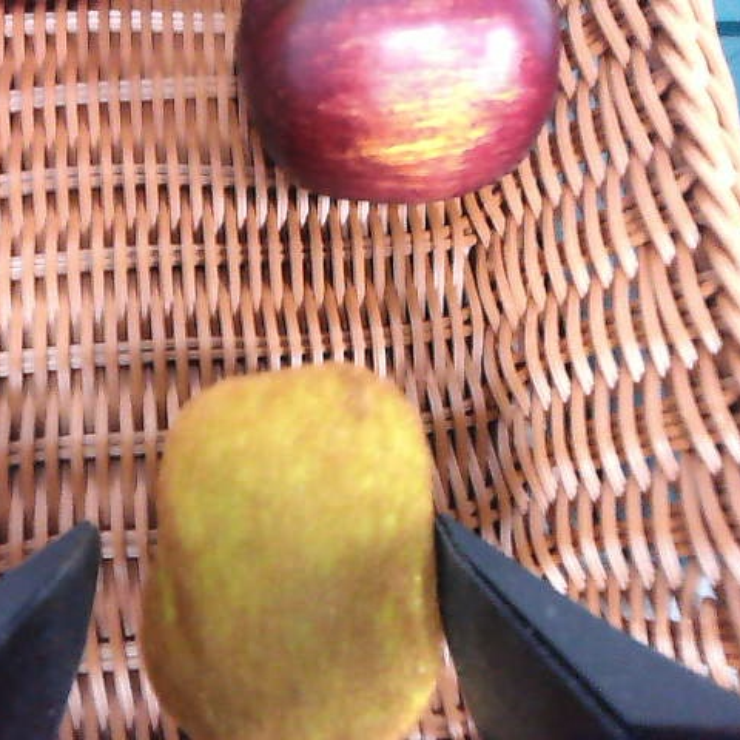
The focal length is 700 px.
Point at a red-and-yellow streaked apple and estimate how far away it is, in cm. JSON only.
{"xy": [403, 85], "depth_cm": 13.0}
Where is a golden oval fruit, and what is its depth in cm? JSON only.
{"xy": [295, 555], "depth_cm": 10.9}
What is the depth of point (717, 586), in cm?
12.8
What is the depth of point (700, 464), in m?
0.130
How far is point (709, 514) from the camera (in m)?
0.128
